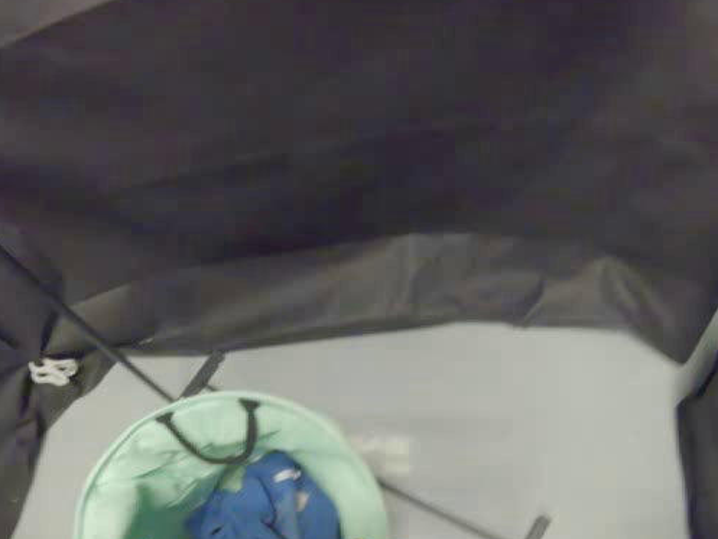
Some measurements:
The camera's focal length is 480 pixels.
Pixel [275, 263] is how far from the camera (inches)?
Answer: 39.0
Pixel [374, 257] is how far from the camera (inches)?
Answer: 38.5
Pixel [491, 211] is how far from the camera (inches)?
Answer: 32.9
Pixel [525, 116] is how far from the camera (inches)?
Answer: 24.3
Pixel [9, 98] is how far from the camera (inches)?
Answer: 18.3
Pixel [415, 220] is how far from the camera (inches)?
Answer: 33.7
